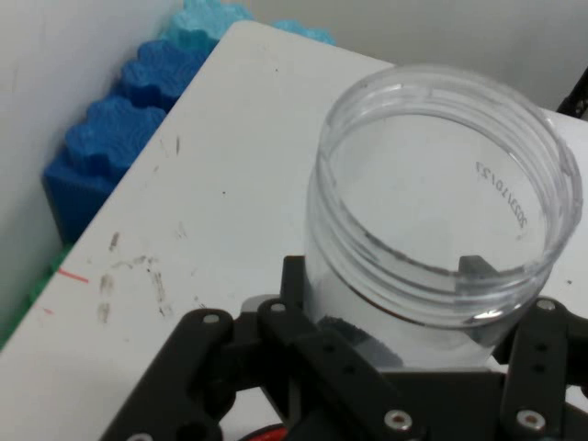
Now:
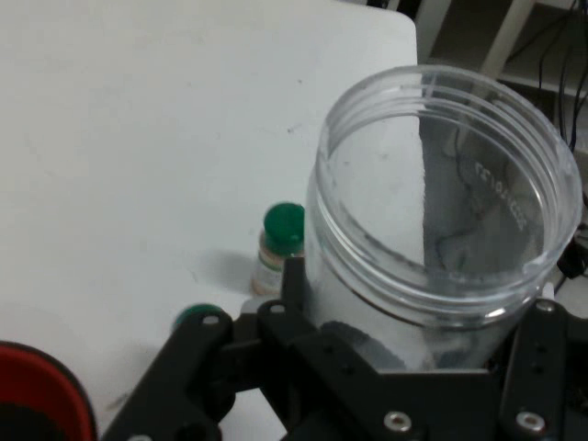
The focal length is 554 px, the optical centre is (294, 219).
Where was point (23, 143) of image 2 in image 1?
[289, 229]
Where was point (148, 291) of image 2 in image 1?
hidden
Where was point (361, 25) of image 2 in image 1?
[574, 141]
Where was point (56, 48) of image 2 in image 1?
[308, 141]
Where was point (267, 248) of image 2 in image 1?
hidden
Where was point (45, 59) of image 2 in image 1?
[300, 151]
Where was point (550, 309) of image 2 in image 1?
on the gripper
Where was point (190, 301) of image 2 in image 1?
hidden
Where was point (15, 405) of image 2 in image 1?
out of view
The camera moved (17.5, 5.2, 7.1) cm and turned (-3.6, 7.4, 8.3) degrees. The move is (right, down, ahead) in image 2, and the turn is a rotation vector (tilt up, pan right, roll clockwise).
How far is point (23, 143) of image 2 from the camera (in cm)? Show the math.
Match in image 1: (289, 229)
Lens distortion: small
Without the rotation = (289, 229) rotated by (3.6, -7.4, -8.3) degrees = (216, 200)
Parallax in x = 216 − 23 = 193 px
Pixels from centre = 216 − 294 = -78 px
Depth = (focal length × move right − pixels from centre × move ahead) / parallax = (554 × 17.5 − (-78) × 7.1) / 193 = (9695 − (-553.8)) / 193 = 10248.8 / 193 = 53.1 cm
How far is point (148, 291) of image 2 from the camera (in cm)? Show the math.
Match in image 1: hidden, so can't triangulate
Depth by eye ≈ 46.7 cm
